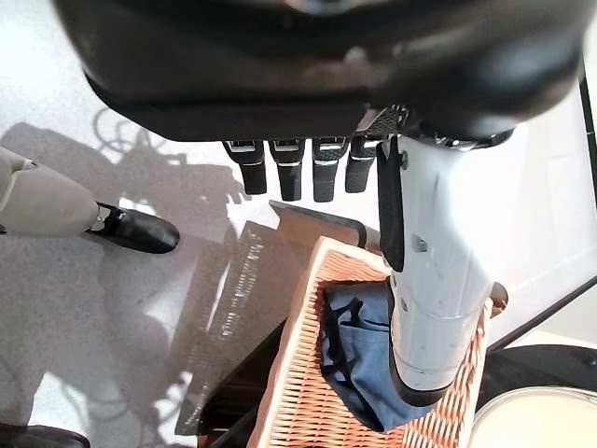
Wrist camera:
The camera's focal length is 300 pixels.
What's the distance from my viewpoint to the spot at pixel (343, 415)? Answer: 30.5 cm
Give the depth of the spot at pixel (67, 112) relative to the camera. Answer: 41.1 cm
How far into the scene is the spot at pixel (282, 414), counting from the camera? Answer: 27.5 cm
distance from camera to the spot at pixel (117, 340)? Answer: 42.7 cm
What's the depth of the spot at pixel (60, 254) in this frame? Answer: 40.3 cm
